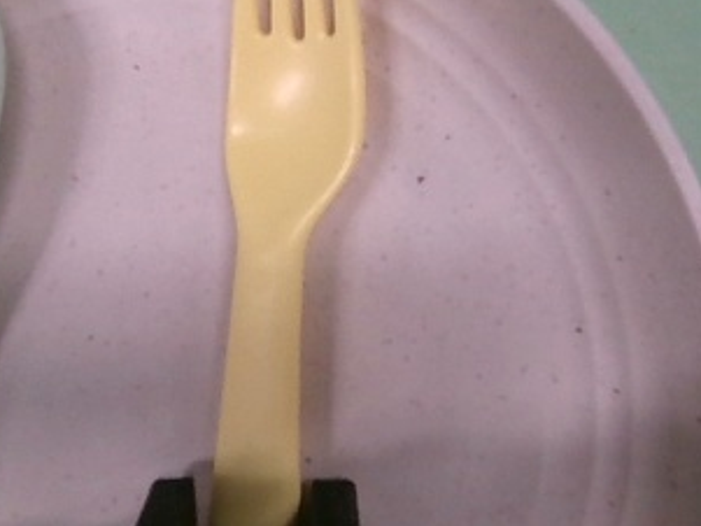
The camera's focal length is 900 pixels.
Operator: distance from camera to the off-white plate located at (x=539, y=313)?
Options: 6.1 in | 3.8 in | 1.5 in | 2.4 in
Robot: 6.1 in
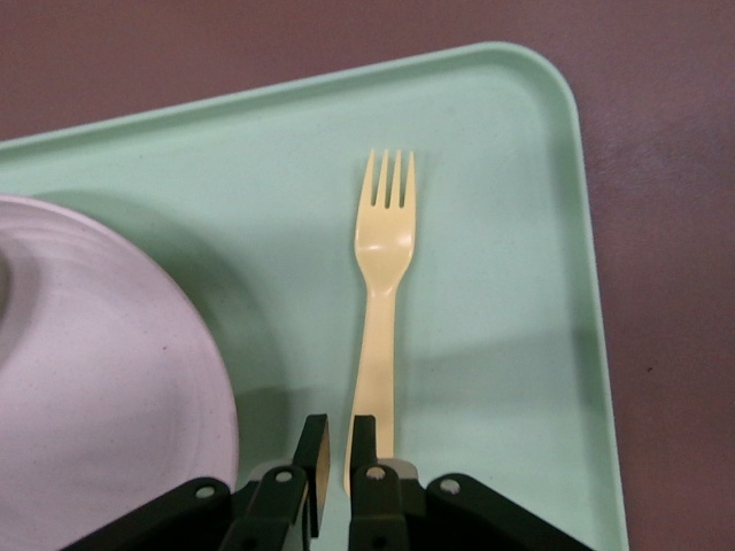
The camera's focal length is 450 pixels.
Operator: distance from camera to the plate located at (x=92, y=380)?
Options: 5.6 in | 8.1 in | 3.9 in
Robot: 8.1 in
